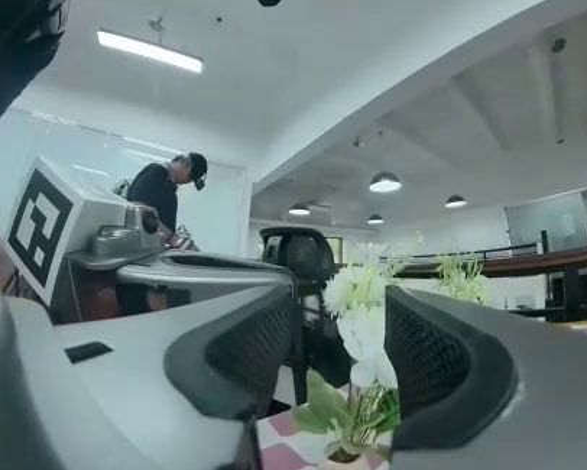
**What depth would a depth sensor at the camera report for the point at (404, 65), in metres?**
1.17 m.

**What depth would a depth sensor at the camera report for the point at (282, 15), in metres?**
1.87 m.

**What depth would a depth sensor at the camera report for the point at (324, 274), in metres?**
0.78 m.

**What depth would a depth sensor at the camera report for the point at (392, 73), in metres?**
1.28 m.

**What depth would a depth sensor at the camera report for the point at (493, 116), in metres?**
2.63 m.

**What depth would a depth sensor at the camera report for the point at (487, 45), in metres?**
0.68 m.

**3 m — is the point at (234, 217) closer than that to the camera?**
No.

